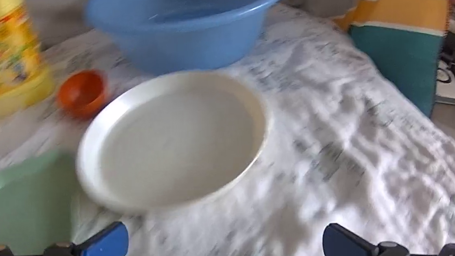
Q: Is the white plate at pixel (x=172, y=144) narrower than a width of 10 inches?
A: Yes
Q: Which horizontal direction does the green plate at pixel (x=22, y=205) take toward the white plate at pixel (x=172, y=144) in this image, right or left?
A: Right
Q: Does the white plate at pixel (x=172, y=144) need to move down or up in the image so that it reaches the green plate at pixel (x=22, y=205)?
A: Down
